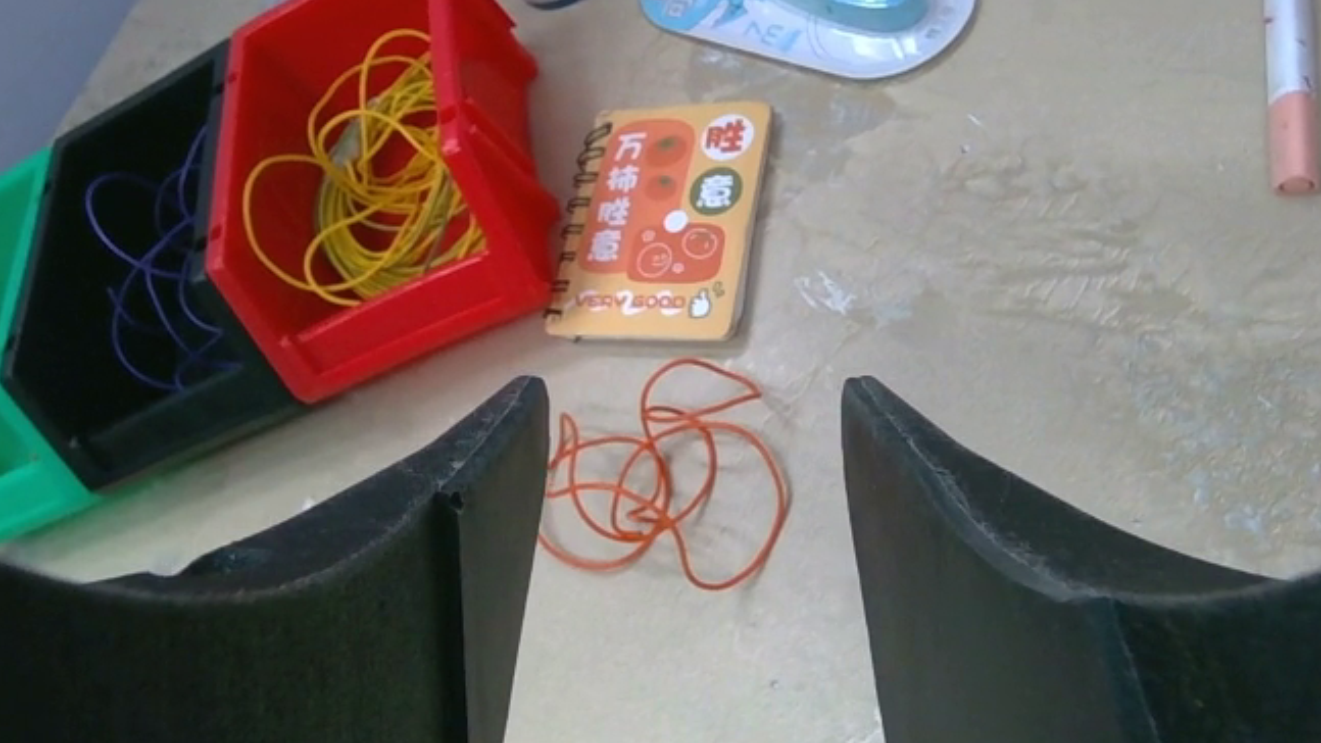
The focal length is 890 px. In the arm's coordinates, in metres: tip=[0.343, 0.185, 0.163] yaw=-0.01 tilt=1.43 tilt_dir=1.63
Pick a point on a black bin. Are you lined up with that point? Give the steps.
Black bin: pixel (92, 390)
Where the gripper would land if lowered vertically: (909, 577)
Offset right in the picture ~ -0.350 m
Offset up in the picture ~ 0.104 m
Picture right, in the arm's axes = (cos(yaw), sin(yaw)) = (cos(-0.01), sin(-0.01)) = (1.000, -0.010)
Picture up, in the arm's axes = (-sin(yaw), cos(yaw)) = (0.010, 1.000)
Move = offset right * picture right + offset up * picture up = -0.350 * (1.000, -0.010) + 0.104 * (0.010, 1.000) = (-0.349, 0.107) m
New position = tip + move = (0.343, 0.185) + (-0.349, 0.107) = (-0.006, 0.292) m
Length of the move = sqrt((-0.349)**2 + 0.107**2) = 0.365 m
Lined up (within 0.02 m)? 0.365 >= 0.02, so no
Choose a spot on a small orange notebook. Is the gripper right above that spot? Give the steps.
Small orange notebook: pixel (670, 162)
Where the gripper would land if lowered vertically: (909, 577)
Offset right in the picture ~ -0.074 m
Offset up in the picture ~ 0.169 m
Picture right, in the arm's axes = (cos(yaw), sin(yaw)) = (cos(-0.01), sin(-0.01)) = (1.000, -0.010)
Picture up, in the arm's axes = (-sin(yaw), cos(yaw)) = (0.010, 1.000)
Move = offset right * picture right + offset up * picture up = -0.074 * (1.000, -0.010) + 0.169 * (0.010, 1.000) = (-0.072, 0.170) m
New position = tip + move = (0.343, 0.185) + (-0.072, 0.170) = (0.271, 0.355) m
Length of the move = sqrt((-0.072)**2 + 0.170**2) = 0.185 m
Lined up (within 0.02 m)? 0.185 >= 0.02, so no
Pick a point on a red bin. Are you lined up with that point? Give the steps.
Red bin: pixel (333, 345)
Where the gripper would land if lowered vertically: (909, 577)
Offset right in the picture ~ -0.210 m
Offset up in the picture ~ 0.101 m
Picture right, in the arm's axes = (cos(yaw), sin(yaw)) = (cos(-0.01), sin(-0.01)) = (1.000, -0.010)
Picture up, in the arm's axes = (-sin(yaw), cos(yaw)) = (0.010, 1.000)
Move = offset right * picture right + offset up * picture up = -0.210 * (1.000, -0.010) + 0.101 * (0.010, 1.000) = (-0.209, 0.103) m
New position = tip + move = (0.343, 0.185) + (-0.209, 0.103) = (0.134, 0.288) m
Length of the move = sqrt((-0.209)**2 + 0.103**2) = 0.233 m
Lined up (within 0.02 m)? 0.233 >= 0.02, so no
